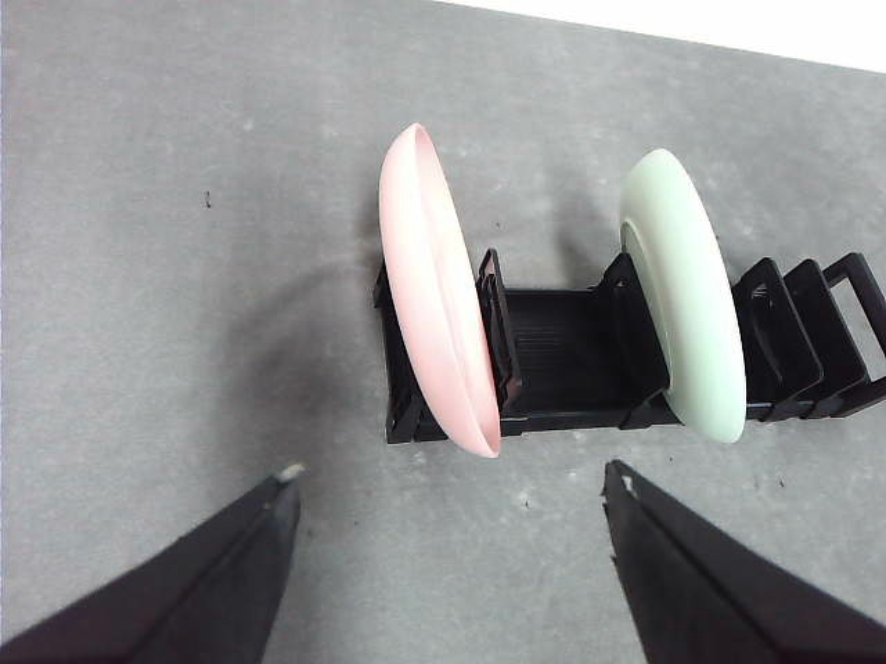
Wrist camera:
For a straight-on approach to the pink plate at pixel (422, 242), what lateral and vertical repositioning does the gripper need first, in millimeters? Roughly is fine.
15 left, 9 up
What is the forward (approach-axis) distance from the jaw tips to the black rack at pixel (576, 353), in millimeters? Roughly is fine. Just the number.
352
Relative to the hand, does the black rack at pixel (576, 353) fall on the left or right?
right
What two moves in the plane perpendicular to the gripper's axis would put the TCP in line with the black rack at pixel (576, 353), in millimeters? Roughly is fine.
95 right, 117 down
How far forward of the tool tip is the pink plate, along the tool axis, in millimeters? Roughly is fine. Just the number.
180
